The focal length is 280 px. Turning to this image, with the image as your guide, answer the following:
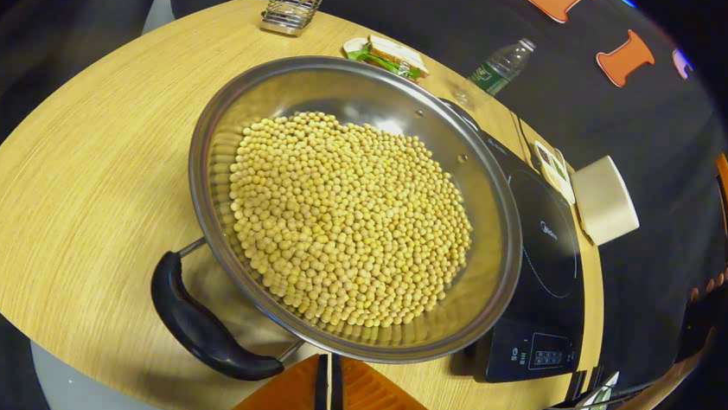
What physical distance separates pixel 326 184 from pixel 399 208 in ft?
0.21

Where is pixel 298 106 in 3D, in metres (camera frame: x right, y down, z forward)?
(-0.053, -0.097, 0.217)

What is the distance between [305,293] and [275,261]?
0.03 meters

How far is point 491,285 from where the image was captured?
0.619ft

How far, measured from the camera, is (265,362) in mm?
107

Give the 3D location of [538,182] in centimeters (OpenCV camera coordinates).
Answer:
(25.5, -4.1, 33.9)

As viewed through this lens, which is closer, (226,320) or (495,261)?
(226,320)

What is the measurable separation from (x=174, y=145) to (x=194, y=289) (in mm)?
134

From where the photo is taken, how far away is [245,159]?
0.17 metres

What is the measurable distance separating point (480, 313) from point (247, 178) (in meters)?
0.19

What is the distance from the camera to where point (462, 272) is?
0.700 feet

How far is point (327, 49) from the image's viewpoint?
0.37 meters

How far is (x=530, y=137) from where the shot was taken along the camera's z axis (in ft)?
1.88

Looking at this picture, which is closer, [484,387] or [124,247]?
[124,247]

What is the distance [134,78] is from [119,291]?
25.5cm

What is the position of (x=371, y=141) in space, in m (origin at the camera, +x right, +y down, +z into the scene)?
(0.008, -0.067, 0.247)

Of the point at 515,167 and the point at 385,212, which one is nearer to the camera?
the point at 385,212

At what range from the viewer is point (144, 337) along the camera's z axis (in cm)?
10.8

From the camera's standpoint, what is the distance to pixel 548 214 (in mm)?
309

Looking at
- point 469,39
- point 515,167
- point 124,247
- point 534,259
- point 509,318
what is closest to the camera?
point 124,247

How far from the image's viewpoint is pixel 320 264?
168 millimetres

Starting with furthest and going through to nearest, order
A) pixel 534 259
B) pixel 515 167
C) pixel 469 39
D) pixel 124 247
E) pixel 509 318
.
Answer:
pixel 469 39
pixel 515 167
pixel 534 259
pixel 509 318
pixel 124 247

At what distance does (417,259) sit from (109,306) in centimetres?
22.4
